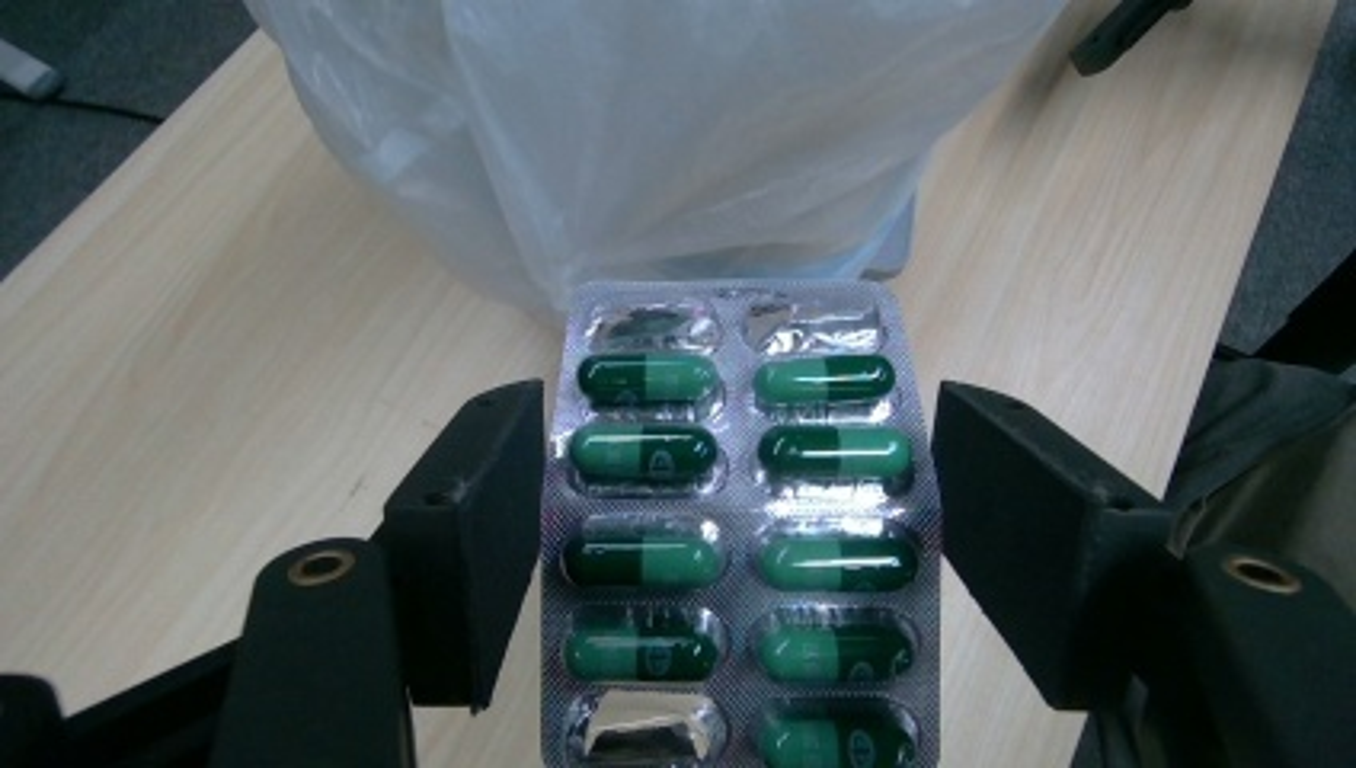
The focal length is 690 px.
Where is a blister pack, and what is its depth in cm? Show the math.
Position in the image: (740, 507)
Opposite edges: (542, 524), (938, 524)
Span in the image = 938 - 542 = 396 px
True span ≈ 4.9 cm
Distance from the camera = focal length × true span / span in the image = 690 × 4.9 / 396 = 8.5 cm
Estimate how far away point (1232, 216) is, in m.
0.380
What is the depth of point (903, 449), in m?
0.086
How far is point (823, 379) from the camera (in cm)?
9.1
